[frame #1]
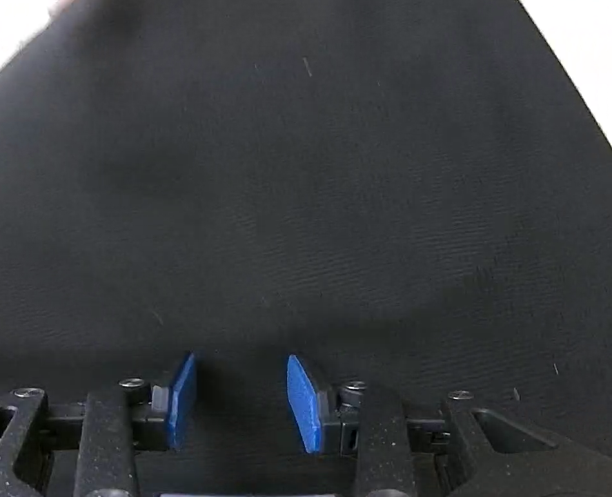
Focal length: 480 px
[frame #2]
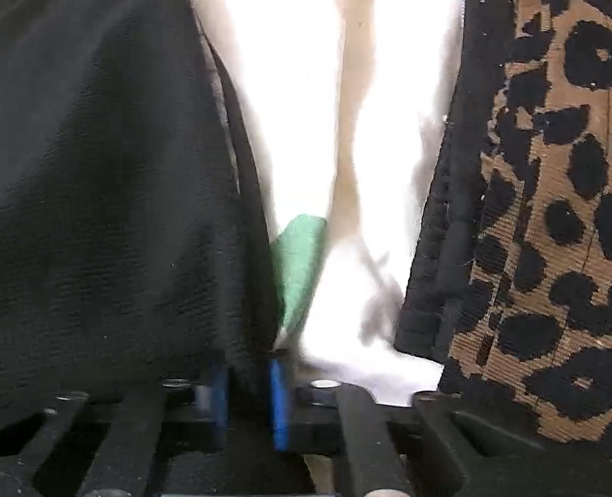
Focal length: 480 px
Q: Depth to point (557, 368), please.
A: 123 mm
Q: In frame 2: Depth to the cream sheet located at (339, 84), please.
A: 197 mm
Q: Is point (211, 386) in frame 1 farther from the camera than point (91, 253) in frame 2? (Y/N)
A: N
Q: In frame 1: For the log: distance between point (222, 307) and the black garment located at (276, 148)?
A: 78 mm
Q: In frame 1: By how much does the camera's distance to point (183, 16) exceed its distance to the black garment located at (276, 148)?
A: 37 mm
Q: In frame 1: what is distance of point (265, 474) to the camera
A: 139 mm
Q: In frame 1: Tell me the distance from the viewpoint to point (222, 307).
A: 166 mm
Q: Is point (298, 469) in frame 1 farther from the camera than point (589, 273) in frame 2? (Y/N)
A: Y
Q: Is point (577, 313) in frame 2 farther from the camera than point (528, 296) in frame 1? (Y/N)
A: N
